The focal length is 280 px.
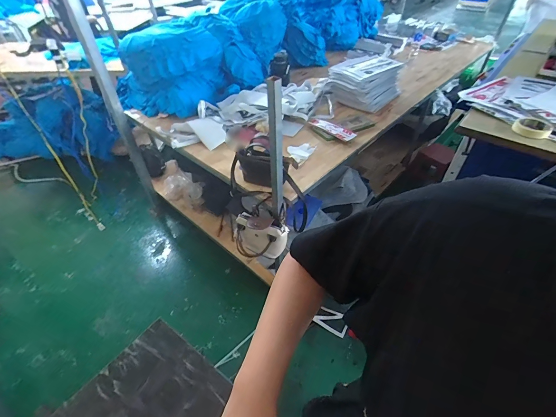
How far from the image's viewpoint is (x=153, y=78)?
1.58 metres

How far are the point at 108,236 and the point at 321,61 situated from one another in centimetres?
197.4

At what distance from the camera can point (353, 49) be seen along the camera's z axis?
2.31 m

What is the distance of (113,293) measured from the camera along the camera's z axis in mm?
1699

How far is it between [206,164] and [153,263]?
0.85 metres

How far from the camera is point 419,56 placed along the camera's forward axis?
7.056 feet

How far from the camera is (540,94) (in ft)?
3.51

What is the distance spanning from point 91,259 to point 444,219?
6.901 feet

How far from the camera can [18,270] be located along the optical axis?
5.746 ft

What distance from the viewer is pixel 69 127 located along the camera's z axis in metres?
2.22

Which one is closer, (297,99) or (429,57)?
(297,99)

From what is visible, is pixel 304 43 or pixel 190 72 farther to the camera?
pixel 304 43

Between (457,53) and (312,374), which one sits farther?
(457,53)

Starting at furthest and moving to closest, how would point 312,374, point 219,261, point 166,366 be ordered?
point 219,261 > point 312,374 > point 166,366

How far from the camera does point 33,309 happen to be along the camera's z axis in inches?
63.18

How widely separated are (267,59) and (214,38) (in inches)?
13.80

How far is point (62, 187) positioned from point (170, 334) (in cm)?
240.7

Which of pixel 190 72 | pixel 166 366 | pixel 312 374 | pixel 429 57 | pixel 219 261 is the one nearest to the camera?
pixel 166 366

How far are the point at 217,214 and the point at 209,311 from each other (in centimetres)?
64.4

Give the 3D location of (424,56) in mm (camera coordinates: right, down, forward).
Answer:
(1116, -1159, 2175)

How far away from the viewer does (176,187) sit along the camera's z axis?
2.04 m

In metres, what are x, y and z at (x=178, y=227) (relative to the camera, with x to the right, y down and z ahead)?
(-0.735, 0.139, 2.103)

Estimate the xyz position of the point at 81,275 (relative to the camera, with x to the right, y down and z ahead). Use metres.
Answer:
(-1.209, 0.411, 1.752)
